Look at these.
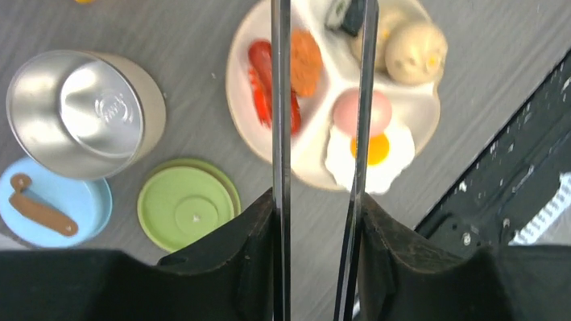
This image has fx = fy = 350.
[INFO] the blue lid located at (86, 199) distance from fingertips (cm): 33
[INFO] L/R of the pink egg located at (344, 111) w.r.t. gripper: right
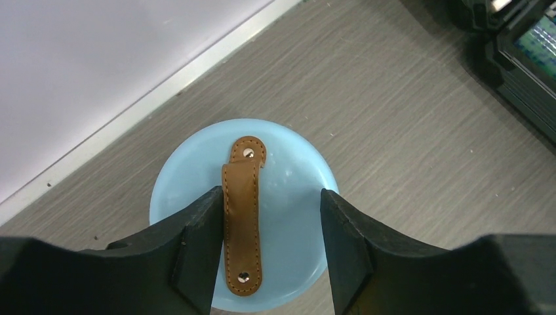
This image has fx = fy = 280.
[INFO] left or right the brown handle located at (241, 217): left
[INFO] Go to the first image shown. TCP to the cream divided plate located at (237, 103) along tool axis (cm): 17
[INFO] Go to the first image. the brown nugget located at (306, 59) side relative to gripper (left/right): left
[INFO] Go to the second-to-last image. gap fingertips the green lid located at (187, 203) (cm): 28
